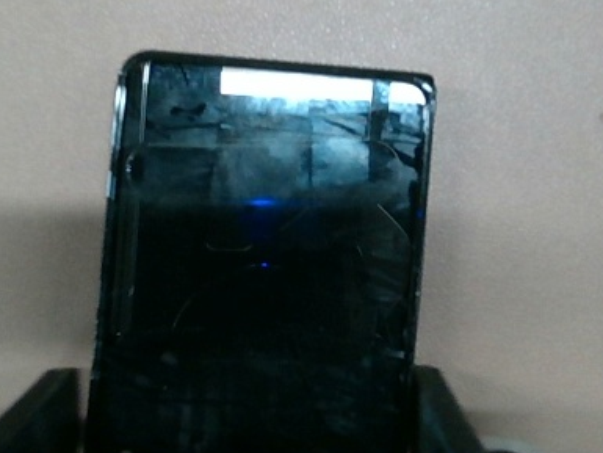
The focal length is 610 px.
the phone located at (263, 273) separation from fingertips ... 0.052 m.
